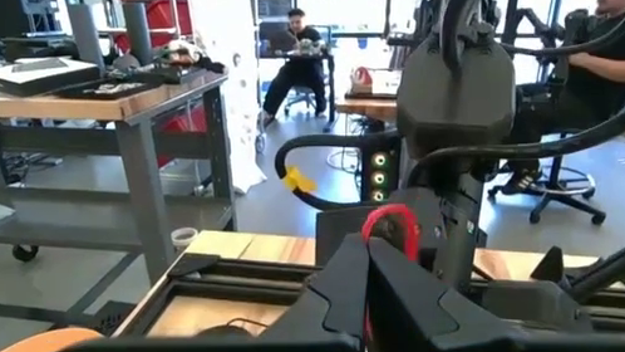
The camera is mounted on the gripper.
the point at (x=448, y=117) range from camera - 0.21 m
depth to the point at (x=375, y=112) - 1.97 m
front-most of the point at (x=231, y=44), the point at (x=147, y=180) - the point at (x=147, y=180)
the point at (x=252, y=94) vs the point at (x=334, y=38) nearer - the point at (x=252, y=94)
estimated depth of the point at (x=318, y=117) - 4.31 m
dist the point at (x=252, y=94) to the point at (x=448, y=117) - 3.08 m
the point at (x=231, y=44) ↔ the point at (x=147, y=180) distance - 1.93 m
